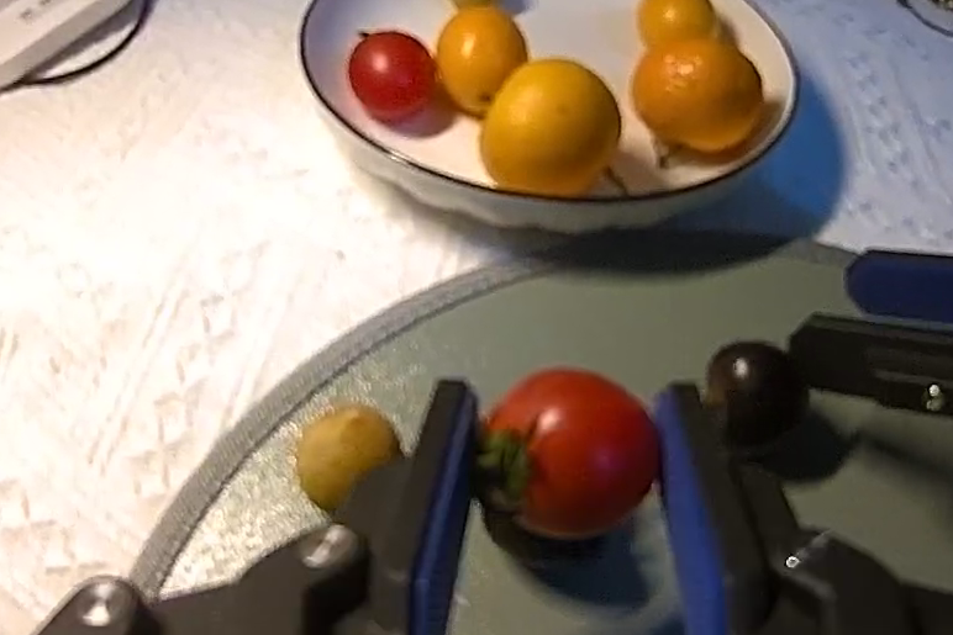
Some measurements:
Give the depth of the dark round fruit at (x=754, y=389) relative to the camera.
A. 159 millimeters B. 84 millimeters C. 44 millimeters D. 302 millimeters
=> A
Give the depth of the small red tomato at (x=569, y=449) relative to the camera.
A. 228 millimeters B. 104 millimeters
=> B
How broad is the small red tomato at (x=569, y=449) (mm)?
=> 25 millimeters
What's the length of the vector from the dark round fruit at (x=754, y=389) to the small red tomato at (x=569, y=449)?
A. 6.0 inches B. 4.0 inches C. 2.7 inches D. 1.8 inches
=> C
